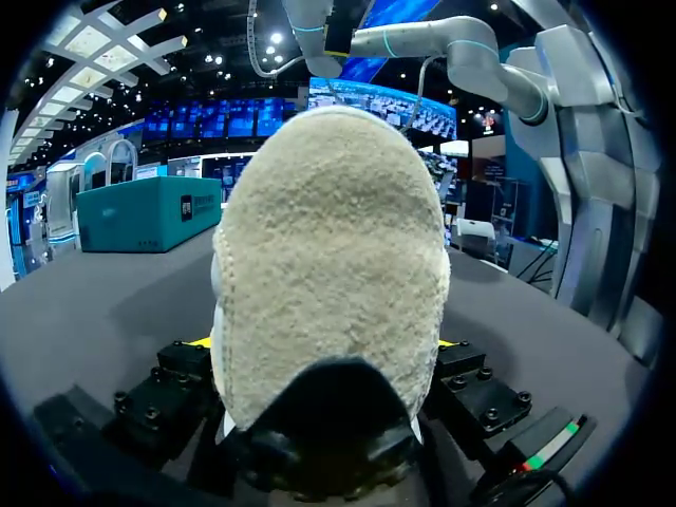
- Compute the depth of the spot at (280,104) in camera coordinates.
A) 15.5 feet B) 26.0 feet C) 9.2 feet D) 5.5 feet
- A
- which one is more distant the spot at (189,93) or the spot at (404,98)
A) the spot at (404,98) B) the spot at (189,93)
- B
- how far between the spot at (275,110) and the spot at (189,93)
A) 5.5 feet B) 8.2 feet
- B
